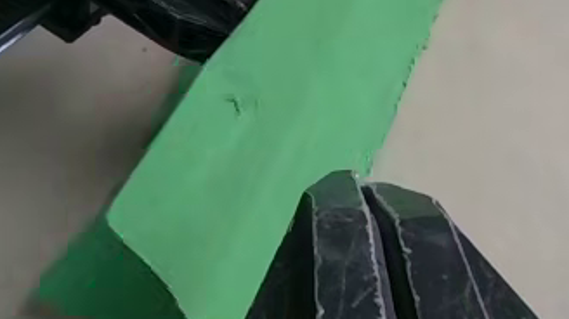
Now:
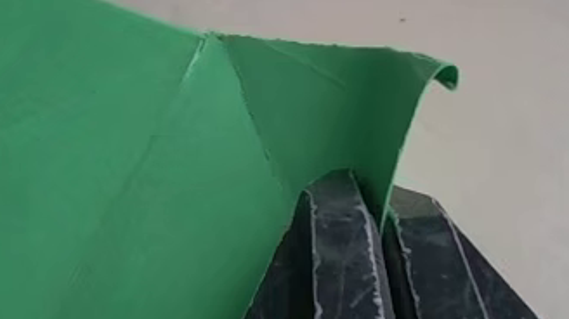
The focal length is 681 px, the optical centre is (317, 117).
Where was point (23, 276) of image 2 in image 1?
[377, 98]
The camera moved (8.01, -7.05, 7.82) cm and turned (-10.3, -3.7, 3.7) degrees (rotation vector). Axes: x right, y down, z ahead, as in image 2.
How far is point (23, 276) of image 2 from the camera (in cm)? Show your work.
Match in image 1: (377, 98)
Lens distortion: small
Without the rotation = (377, 98) rotated by (10.3, 3.7, -3.7) degrees = (418, -33)
Shift in x = 418 − 23 = 395 px
Pixels from centre = 418 − 317 = 101 px
Depth = (focal length × move right − pixels from centre × move ahead) / shift = (681 × 8.01 − 101 × 7.82) / 395 = (5454.81 − 789.82) / 395 = 4664.99 / 395 = 11.8 cm
